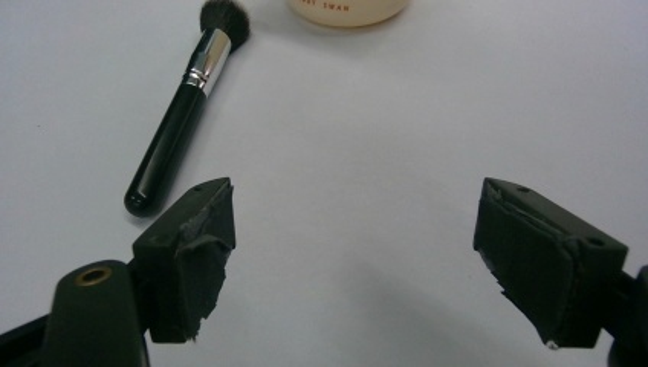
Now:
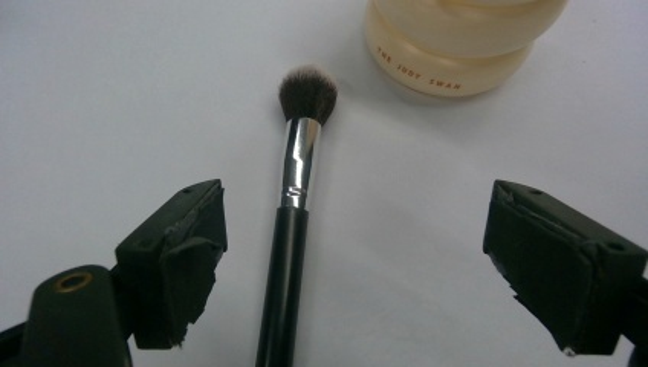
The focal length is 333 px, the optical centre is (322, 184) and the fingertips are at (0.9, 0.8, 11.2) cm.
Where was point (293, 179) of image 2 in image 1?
[197, 65]
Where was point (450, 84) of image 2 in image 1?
[339, 6]
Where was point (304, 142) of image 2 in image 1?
[213, 45]
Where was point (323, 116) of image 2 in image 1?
[234, 37]
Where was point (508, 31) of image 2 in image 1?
out of view
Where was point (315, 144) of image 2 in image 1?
[223, 53]
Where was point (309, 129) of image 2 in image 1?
[220, 38]
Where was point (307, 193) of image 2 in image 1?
[208, 80]
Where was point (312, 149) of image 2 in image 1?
[220, 55]
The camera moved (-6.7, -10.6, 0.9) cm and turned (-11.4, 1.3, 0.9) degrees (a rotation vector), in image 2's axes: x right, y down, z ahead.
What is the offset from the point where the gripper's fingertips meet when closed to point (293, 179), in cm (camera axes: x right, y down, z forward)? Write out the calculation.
In image 1: (197, 65)
Lens distortion: small
Without the rotation = (197, 65) rotated by (11.4, -1.3, -0.9) degrees = (173, -16)
Shift in y = -16 - 179 = -195 px
Pixels from centre = -16 - 184 = -200 px
Depth = (focal length * move down - pixels from centre * move ahead) / shift = (333 * (-10.6) - (-200) * 0.9) / (-195) = (-3529.8 - (-180)) / (-195) = -3349.8 / (-195) = 17.2 cm
Right of the camera = (x - centre x) * depth / focal length = (293 - 322) * 17.2 / 333 = -1.5 cm
Down from the camera = (y - centre y) * depth / focal length = (179 - 184) * 17.2 / 333 = -0.3 cm
Offset = (right, down, depth) - fingertips = (-1.5, -0.3, 17.2) - (0.9, 0.8, 11.2) = (-2.4, -1.1, 6.0) cm
Between the fingers? no
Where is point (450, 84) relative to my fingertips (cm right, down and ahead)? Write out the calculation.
In image 1: (339, 6)
Lens distortion: small
Without the rotation = (339, 6) rotated by (11.4, -1.3, -0.9) degrees = (330, -91)
Shift in y = -91 - 84 = -175 px
Pixels from centre = -91 - 184 = -275 px
Depth = (focal length * move down - pixels from centre * move ahead) / shift = (333 * (-10.6) - (-275) * 0.9) / (-175) = (-3529.8 - (-247.5)) / (-175) = -3282.3 / (-175) = 18.8 cm
Right of the camera = (x - centre x) * depth / focal length = (450 - 322) * 18.8 / 333 = 7.2 cm
Down from the camera = (y - centre y) * depth / focal length = (84 - 184) * 18.8 / 333 = -5.6 cm
Offset = (right, down, depth) - fingertips = (7.2, -5.6, 18.8) - (0.9, 0.8, 11.2) = (6.3, -6.4, 7.6) cm
Between the fingers? no
